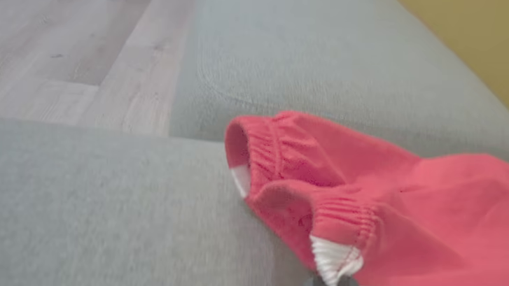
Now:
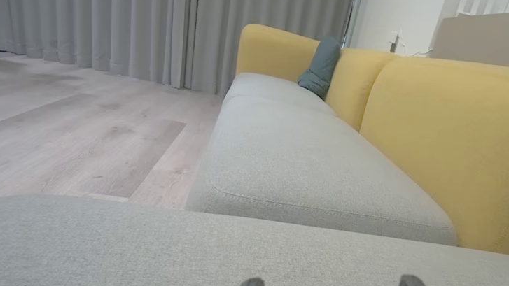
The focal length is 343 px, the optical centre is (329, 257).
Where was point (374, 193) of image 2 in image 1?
[438, 98]
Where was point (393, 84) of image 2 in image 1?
out of view
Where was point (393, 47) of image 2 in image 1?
out of view
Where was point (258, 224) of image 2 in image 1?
hidden
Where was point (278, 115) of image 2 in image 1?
out of view
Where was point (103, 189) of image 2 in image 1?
[65, 73]
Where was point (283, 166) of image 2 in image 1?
[310, 52]
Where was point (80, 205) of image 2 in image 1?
out of view
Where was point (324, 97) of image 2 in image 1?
out of view
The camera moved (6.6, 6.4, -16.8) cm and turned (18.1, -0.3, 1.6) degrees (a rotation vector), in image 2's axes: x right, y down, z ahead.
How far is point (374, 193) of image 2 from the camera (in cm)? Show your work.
Same point in image 1: (438, 98)
Lens distortion: small
Corrected for the turn = (438, 98) rotated by (-18.1, 0.3, -1.6) degrees = (428, 213)
Parallax in x = 428 - 374 = 54 px
Pixels from centre = 428 - 329 = 99 px
Depth = (focal length * move right - pixels from centre * move ahead) / parallax = (343 * 6.6 - 99 * (-16.8)) / 54 = (2263.8 - (-1663.2)) / 54 = 3927 / 54 = 72.7 cm
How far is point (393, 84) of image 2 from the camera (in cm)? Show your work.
Same point in image 1: out of view, so can't triangulate
Depth ~ 130.7 cm
